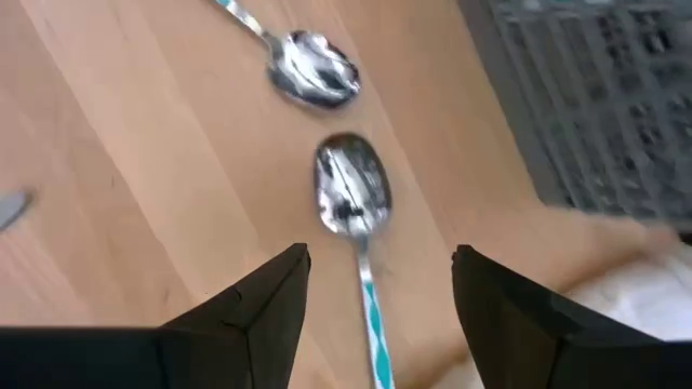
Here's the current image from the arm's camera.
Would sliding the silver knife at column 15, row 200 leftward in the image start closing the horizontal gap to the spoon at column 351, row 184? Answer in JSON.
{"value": "no"}
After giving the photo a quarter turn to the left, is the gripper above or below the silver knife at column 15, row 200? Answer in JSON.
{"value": "above"}
